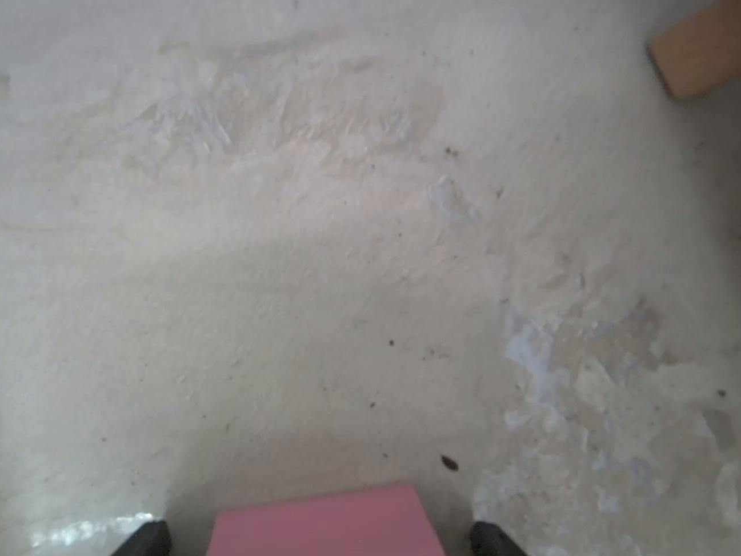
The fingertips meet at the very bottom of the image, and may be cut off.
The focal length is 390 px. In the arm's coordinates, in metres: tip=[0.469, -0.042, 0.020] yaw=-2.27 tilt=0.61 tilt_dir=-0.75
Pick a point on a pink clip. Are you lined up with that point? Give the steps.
Pink clip: at (321, 555)
Where the gripper would land if lowered straight down: (322, 550)
Gap right in the image ≈ -0.001 m
Gap up in the image ≈ 0.004 m
Image right, in the arm's axes = (cos(yaw), sin(yaw)) = (cos(-2.27), sin(-2.27)) = (-0.644, -0.765)
Image up, in the arm's axes = (-sin(yaw), cos(yaw)) = (0.765, -0.644)
Move = gap right × image right + gap up × image up = -0.001 × (-0.644, -0.765) + 0.004 × (0.765, -0.644) = (0.004, -0.002) m
Goal = tip + move = (0.469, -0.042) + (0.004, -0.002) = (0.473, -0.044) m
Length of the move = √(0.004² + (-0.002)²) = 0.004 m
Lined up (within 0.02 m)? 0.004 < 0.02, so yes
